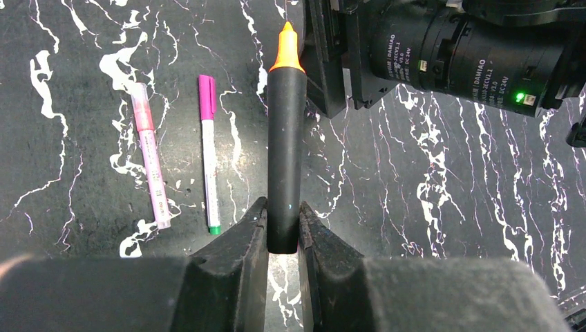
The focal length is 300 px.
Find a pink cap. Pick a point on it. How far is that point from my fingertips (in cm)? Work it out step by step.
Where the fingertips would meet: pixel (282, 204), depth ≈ 14.9 cm
Pink cap: pixel (143, 117), depth ≈ 24.0 cm
Forward = object depth - fingertip depth = 24.0 - 14.9 = 9.1 cm
Right of the fingertips ≈ -11.4 cm
Down from the fingertips ≈ -5.9 cm
Total distance = √(forward² + right² + down²) = √(9.1² + (-11.4)² + (-5.9)²) = 15.7 cm
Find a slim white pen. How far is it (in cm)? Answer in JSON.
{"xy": [206, 81], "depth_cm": 26.2}
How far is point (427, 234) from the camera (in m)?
0.363
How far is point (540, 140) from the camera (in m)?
0.476
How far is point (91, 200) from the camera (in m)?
0.230
